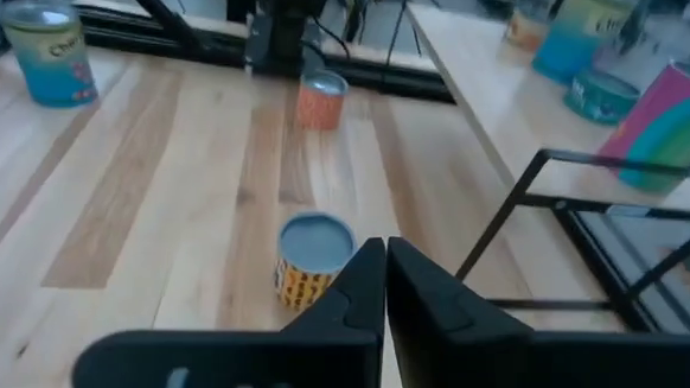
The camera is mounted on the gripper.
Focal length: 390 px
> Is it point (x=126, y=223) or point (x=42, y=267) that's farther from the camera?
point (x=126, y=223)
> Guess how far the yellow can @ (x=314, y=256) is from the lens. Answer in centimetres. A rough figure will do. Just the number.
31
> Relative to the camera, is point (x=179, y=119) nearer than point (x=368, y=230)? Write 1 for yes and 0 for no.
0
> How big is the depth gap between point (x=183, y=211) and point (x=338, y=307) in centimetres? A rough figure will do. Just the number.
31
